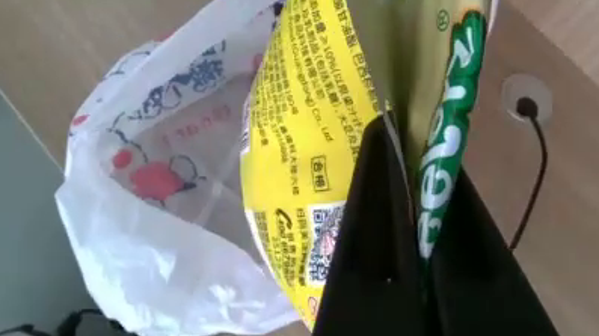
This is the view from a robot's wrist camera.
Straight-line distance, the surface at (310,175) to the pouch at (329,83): 0.028m.
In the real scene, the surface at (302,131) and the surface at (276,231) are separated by 0.035m, point to point.
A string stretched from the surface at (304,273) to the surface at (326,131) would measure 0.044m.
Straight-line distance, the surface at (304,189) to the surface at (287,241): 0.019m.
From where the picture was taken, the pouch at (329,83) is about 0.129m away.
